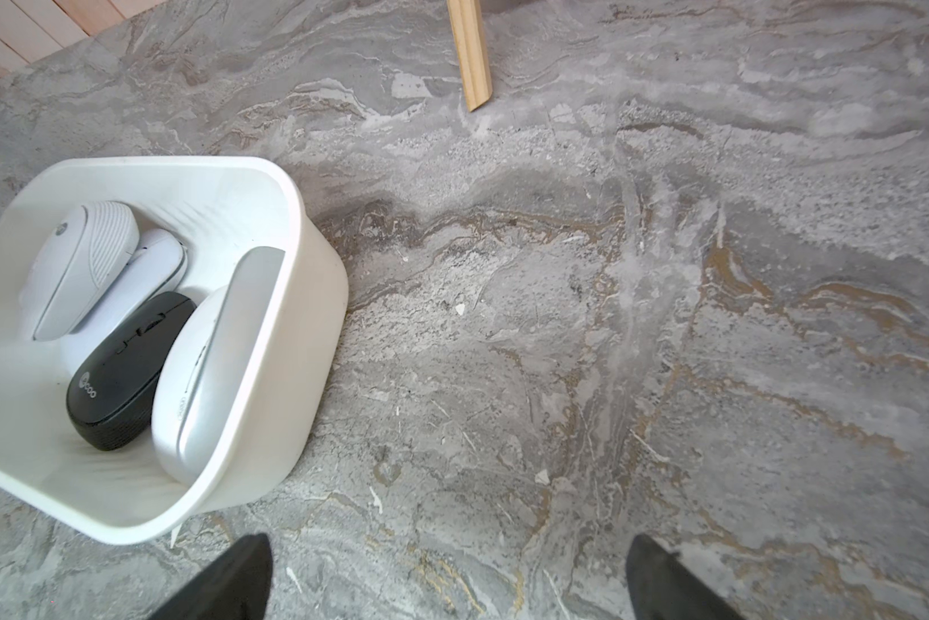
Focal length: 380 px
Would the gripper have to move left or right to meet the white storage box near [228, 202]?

To grasp the white storage box near [228, 202], the jaws have to slide left.

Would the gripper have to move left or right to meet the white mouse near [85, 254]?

To grasp the white mouse near [85, 254], the jaws have to slide left.

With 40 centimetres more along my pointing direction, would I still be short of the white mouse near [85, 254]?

no

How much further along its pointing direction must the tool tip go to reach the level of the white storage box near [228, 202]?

In the gripper's forward direction, the gap from the tips to the white storage box near [228, 202] measures 0.172 metres.

